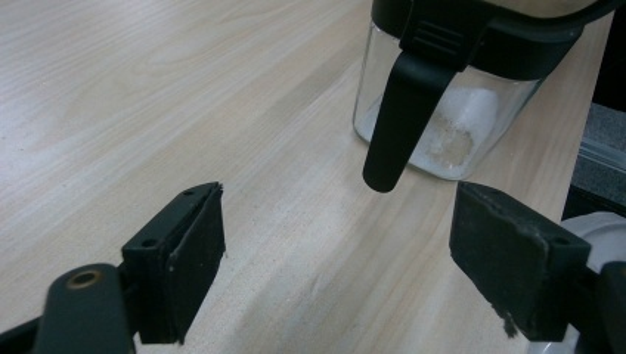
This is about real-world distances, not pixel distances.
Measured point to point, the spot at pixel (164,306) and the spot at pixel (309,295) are 8 centimeters apart.
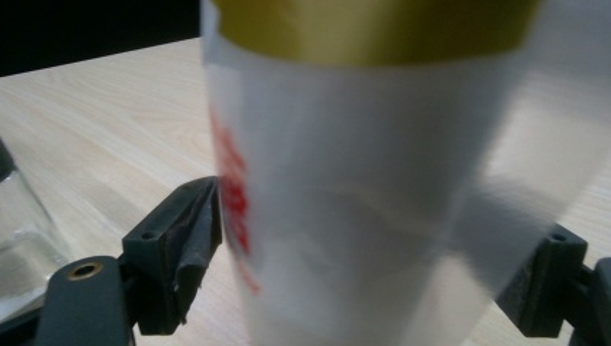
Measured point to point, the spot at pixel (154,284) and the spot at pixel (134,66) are 53 centimeters apart.
